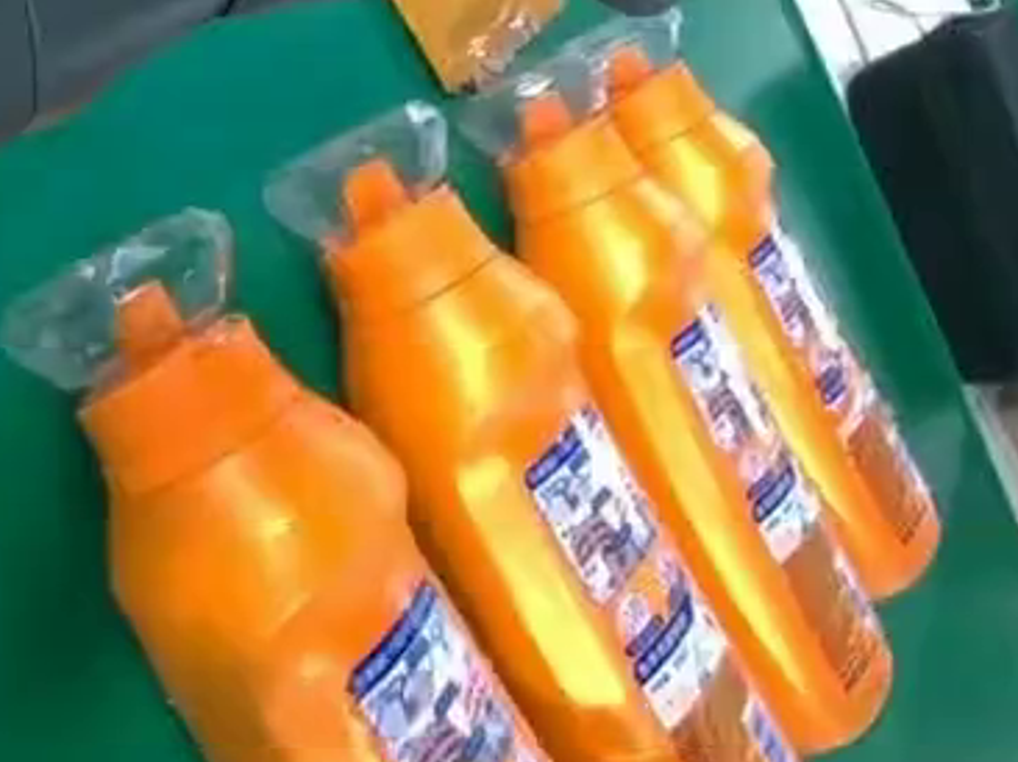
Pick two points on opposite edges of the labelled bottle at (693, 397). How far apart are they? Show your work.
Physical size ≈ 28.7 cm
Opposite edges: (523, 77), (867, 725)
Size in the image = √((867 - 523)² + (725 - 77)²) = 734 px
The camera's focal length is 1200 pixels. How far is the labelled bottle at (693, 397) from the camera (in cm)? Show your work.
Depth = focal length × physical size / size in the image = 1200 × 28.7 / 734 = 46.9 cm
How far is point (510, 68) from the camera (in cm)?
50.3
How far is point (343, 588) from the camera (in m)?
0.280
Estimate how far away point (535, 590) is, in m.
0.348
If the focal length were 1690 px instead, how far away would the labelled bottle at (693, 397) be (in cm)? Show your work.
Depth = focal length × physical size / size in the image = 1690 × 28.7 / 734 = 66.1 cm
